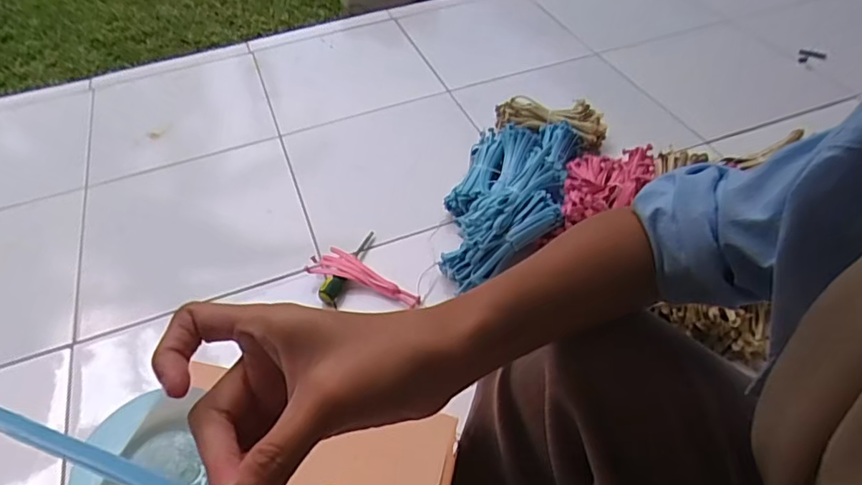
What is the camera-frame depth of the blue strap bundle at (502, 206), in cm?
96.5
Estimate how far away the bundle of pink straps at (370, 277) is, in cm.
90.1
